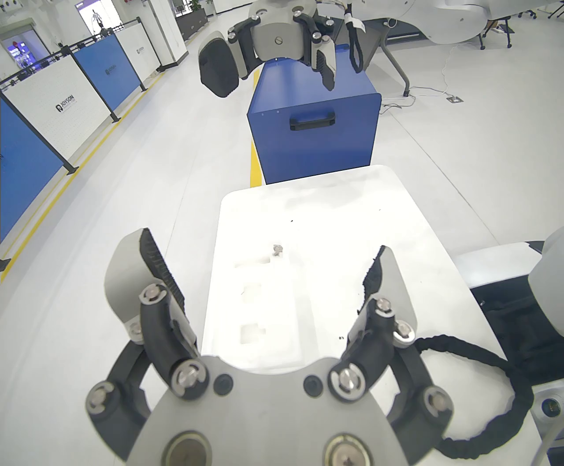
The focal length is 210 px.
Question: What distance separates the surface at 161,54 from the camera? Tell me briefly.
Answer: The depth of the surface at 161,54 is 4.61 m.

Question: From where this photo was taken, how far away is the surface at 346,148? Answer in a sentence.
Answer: The range from the camera to the surface at 346,148 is 0.72 m.

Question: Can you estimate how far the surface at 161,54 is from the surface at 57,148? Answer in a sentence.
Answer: Going straight from the surface at 57,148 to the surface at 161,54 covers 3.73 m.

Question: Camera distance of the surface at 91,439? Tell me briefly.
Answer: The depth of the surface at 91,439 is 0.89 m.

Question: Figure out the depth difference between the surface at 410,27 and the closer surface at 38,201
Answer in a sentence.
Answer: The distance from the camera to the surface at 410,27 minus the distance to the surface at 38,201 comes out to 0.65 m.

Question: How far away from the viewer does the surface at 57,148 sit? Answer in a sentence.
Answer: In this image, the depth of the surface at 57,148 is roughly 2.53 m.

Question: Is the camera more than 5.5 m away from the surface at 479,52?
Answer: nope

